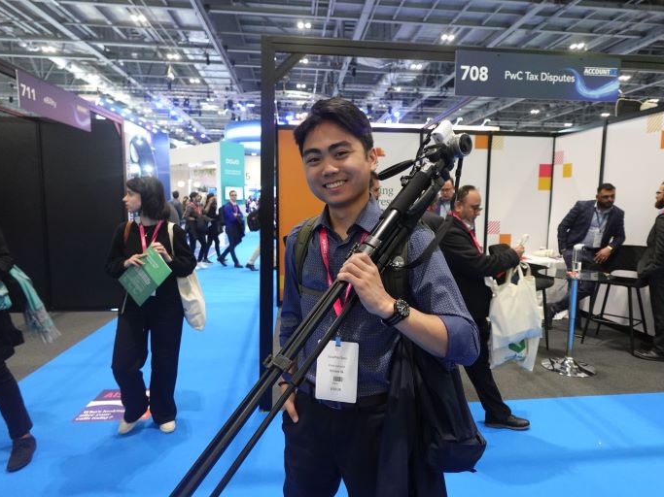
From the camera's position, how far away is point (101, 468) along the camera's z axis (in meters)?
2.29

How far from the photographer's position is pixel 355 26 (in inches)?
319

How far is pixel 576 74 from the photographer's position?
9.44 feet

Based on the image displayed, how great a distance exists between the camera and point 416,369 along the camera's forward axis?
3.18 feet

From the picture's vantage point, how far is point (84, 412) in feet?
9.42

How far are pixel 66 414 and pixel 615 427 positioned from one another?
3.74 m

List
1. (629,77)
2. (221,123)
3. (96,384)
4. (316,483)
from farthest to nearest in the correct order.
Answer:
1. (221,123)
2. (629,77)
3. (96,384)
4. (316,483)

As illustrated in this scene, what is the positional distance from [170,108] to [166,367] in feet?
45.5

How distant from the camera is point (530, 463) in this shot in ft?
7.62

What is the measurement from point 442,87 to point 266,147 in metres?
10.2

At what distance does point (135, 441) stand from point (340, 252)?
2.25 metres

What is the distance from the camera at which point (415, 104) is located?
13057 mm

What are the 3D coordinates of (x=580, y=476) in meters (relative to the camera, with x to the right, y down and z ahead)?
(1.39, 1.27, 2.22)

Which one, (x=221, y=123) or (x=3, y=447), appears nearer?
(x=3, y=447)

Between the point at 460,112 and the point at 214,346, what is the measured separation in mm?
13296

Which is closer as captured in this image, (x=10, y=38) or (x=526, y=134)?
(x=526, y=134)

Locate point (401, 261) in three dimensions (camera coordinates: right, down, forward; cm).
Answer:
(16, 3, 91)

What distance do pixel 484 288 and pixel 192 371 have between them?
257cm

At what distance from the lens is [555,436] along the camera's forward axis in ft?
8.48

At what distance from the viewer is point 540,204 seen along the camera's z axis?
575 cm

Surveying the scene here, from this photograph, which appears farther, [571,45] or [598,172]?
[571,45]

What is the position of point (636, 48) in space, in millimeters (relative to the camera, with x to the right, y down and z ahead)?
(6013, -3964, 7827)

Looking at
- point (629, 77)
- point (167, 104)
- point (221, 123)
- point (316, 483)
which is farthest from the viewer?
point (221, 123)
